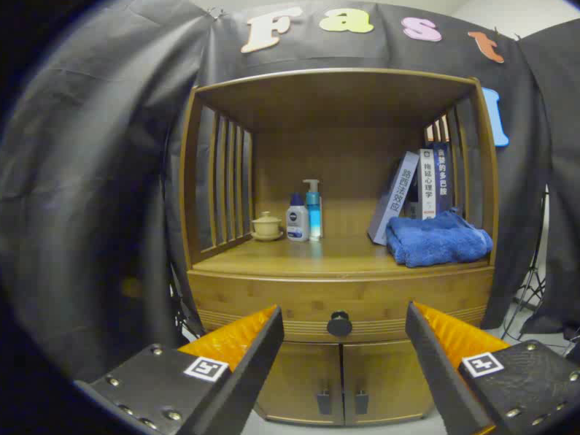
Q1. From the camera, how far is the spot at pixel 213,232? I need it in inches. A rough figure will do.
A1. ~20 inches

Q2. Estimate the distance between the camera and the spot at pixel 192,174. I need it in inches. A rough figure will do.
A2. ~17 inches

Q3. For this image, determine the depth of the spot at pixel 513,94. I need it in inches. A rough figure will do.
A3. ~21 inches

Q4. If you measured from the camera, would the spot at pixel 381,393 or the spot at pixel 486,315 be closer?
A4. the spot at pixel 381,393

Q5. What is the distance between the camera and the spot at pixel 402,370? I need it in inches. A rough figure will do.
A5. ~13 inches

Q6. From where this photo was taken, how far away is the spot at pixel 165,192? I need it in inches. A rough figure will do.
A6. ~32 inches

